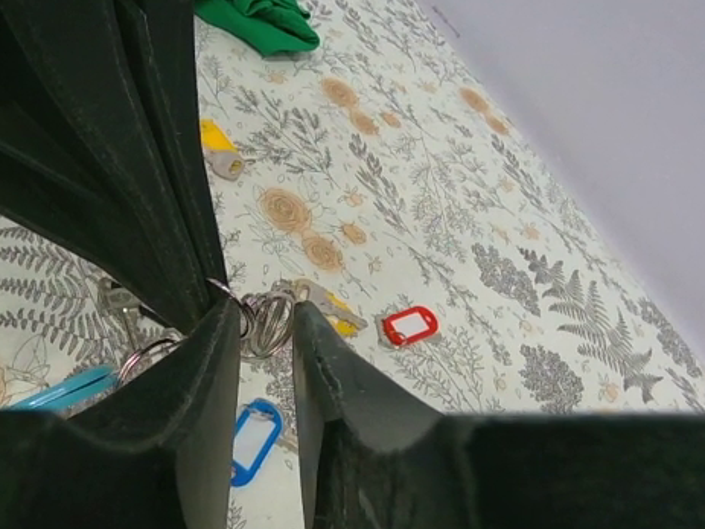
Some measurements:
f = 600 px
If I want to set a napkin beside the red tag seen at (411,325) on the side away from the yellow-tagged key seen at (223,157), which side of the red tag seen at (411,325) is that in the image, right or left?
Options: left | right

right

From the camera's view, which way should the gripper move to reach the red tag seen at (411,325): left or right?
Options: left | right

right

With a dark bar growing down from the image's top, would the yellow-tagged key seen at (223,157) stay uncovered longer than the red tag seen at (411,325)?
Options: no | yes

no

